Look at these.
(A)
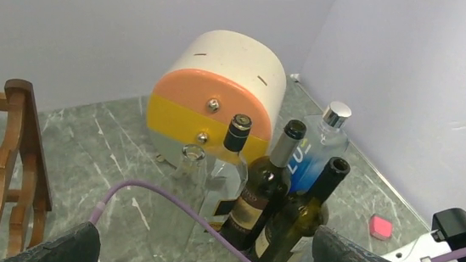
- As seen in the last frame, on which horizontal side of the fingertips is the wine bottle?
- right
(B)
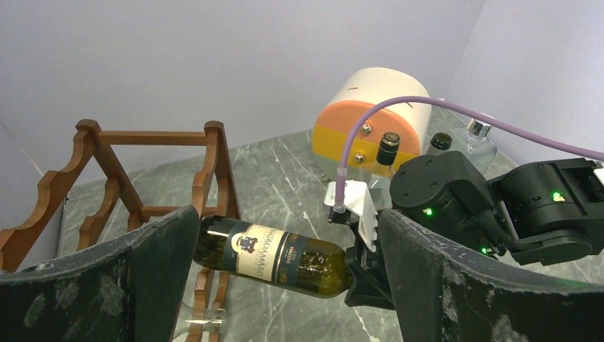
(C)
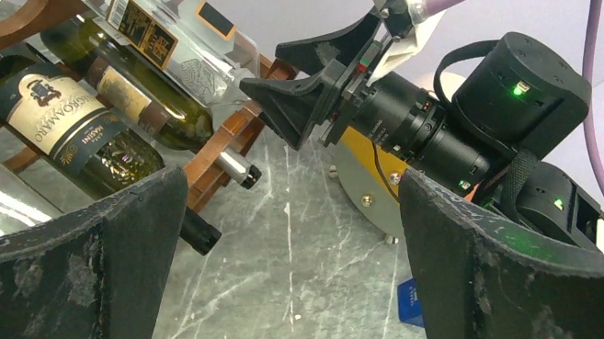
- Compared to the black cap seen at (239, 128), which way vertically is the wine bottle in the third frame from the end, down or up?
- down
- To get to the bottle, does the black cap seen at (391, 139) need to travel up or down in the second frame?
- down
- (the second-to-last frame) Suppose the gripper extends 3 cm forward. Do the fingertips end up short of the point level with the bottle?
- yep
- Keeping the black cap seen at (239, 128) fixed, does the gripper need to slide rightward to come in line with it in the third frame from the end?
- yep
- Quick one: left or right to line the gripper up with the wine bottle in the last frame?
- left
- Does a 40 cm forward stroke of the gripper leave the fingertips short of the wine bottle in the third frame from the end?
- nope
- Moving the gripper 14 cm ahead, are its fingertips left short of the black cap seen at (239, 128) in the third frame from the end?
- yep
